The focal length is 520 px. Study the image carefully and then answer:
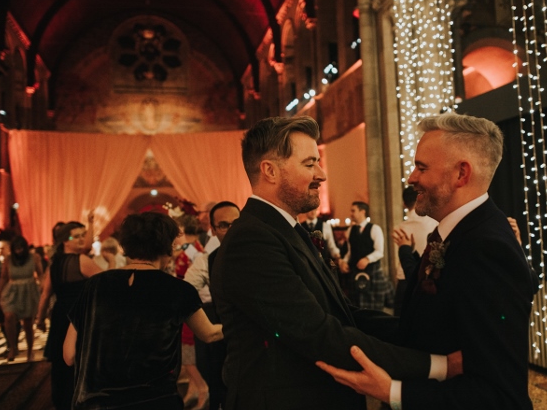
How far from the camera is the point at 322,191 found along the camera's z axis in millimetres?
12373

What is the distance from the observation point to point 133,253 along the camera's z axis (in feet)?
7.38

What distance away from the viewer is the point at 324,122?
1198 centimetres

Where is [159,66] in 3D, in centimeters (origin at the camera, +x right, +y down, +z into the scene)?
(-447, -544, 2067)

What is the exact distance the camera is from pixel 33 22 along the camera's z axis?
1777cm

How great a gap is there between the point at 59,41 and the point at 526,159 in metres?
18.5

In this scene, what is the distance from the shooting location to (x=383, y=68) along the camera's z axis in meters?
7.68

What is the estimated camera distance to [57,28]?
19.0m

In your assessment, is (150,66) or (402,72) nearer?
(402,72)

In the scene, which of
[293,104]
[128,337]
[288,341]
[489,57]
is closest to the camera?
[288,341]

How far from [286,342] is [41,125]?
1984cm

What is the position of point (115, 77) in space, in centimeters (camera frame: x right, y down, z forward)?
(-608, -492, 2038)

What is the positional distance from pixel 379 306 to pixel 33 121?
51.7 ft

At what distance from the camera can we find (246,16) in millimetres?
18434

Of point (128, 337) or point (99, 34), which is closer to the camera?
point (128, 337)

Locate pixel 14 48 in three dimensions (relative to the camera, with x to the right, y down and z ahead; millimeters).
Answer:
(-7946, -4809, 16432)

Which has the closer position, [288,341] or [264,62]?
[288,341]

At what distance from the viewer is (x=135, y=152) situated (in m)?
16.3

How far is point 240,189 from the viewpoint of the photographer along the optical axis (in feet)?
54.8

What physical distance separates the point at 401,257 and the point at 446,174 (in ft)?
6.96

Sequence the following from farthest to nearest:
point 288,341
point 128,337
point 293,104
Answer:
point 293,104 > point 128,337 > point 288,341

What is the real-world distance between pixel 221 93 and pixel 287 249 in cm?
2043

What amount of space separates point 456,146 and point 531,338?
430cm
